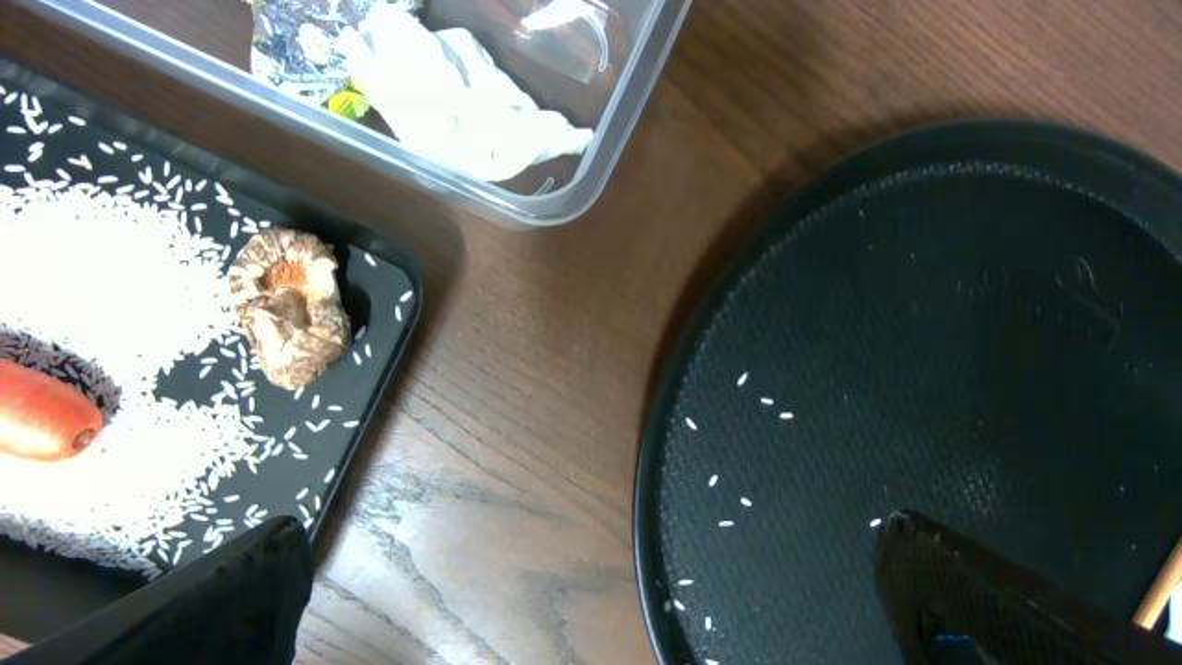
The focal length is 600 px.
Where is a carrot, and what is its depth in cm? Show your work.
Position in the image: (50, 422)
Opposite edges: (35, 459), (54, 378)
Size in pixels = √((54 − 35)² + (459 − 378)²) = 83 px
Physical size ≈ 3.1 cm
Distance from the camera = focal length × physical size ÷ size in pixels = 600 × 3.1 ÷ 83 = 22.4 cm
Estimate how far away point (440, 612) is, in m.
0.270
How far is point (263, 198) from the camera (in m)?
0.256
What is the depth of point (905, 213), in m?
0.292
